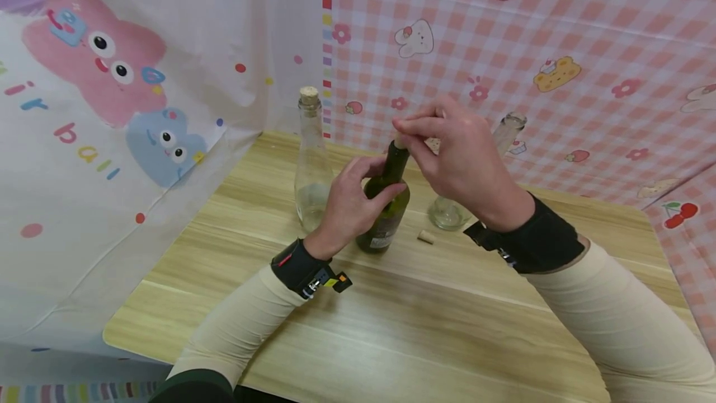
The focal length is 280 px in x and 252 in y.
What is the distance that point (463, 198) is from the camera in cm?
26.7

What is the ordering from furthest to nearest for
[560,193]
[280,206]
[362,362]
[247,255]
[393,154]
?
[560,193] > [280,206] > [247,255] > [362,362] > [393,154]

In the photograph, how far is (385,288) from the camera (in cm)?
52.3

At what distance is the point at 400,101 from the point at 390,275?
1.334 ft

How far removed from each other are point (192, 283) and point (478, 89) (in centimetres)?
66.5

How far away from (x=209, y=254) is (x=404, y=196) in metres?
0.387

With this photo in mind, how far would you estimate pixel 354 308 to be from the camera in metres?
0.498

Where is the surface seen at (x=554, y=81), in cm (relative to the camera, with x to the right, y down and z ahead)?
(34.8, -24.0, 50.2)

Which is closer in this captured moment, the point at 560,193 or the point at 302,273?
the point at 302,273

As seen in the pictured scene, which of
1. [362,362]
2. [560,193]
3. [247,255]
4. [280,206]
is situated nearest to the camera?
[362,362]

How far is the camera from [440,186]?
277 millimetres

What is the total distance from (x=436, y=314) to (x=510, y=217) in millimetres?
321

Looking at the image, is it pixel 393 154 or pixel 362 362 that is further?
pixel 362 362

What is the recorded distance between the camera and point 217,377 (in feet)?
1.030

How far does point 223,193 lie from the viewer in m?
0.634

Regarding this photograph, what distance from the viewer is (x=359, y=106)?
2.122 ft

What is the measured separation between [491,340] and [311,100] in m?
0.508

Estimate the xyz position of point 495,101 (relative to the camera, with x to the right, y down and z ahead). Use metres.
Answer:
(0.269, -0.222, 0.558)

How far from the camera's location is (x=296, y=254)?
1.198 ft

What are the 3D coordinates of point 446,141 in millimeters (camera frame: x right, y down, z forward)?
(80, -63, 263)

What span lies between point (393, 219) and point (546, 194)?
50.2 cm

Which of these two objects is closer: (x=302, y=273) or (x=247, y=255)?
(x=302, y=273)

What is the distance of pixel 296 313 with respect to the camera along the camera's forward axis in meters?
0.486
